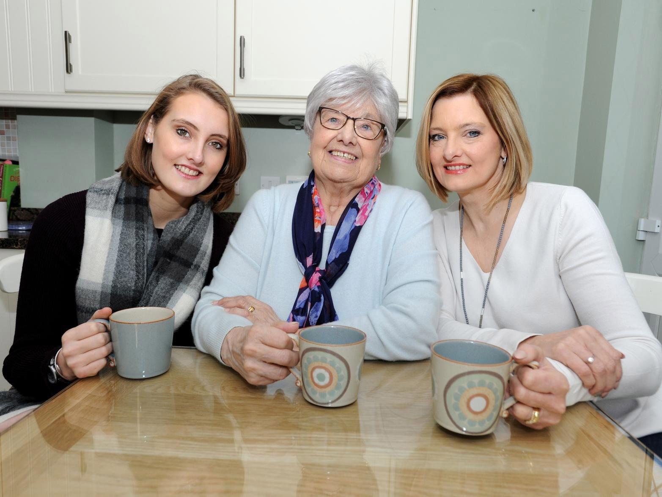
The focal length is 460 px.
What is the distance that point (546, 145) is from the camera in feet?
7.18

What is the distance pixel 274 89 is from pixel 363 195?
0.84 metres

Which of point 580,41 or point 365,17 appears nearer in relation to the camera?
point 365,17

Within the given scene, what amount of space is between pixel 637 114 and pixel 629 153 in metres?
0.15

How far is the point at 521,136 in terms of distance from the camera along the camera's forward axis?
1089mm

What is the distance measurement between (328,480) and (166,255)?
841 mm

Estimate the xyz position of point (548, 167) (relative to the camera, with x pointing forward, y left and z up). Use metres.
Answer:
(2.21, -1.03, 0.38)

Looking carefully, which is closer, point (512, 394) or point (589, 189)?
point (512, 394)

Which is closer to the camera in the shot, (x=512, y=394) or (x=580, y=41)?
(x=512, y=394)

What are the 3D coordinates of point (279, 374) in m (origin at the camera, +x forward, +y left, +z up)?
(0.70, 0.08, -0.19)

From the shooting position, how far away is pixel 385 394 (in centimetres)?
70

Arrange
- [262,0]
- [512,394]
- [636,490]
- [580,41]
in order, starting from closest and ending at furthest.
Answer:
[636,490] < [512,394] < [262,0] < [580,41]

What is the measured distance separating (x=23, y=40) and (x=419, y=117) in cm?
166

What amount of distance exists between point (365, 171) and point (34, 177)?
69.5 inches

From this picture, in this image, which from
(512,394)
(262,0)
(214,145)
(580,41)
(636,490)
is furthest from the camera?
(580,41)

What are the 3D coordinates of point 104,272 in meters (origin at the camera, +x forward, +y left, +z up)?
(1.13, 0.55, -0.06)

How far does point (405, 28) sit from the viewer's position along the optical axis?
1.75 metres

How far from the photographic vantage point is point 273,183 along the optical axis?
2.28m

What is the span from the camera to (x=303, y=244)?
111cm

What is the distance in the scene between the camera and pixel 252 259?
1.10 m

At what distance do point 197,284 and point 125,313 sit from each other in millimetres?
427

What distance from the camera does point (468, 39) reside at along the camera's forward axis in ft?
6.96

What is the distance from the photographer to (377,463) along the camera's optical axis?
20.3 inches
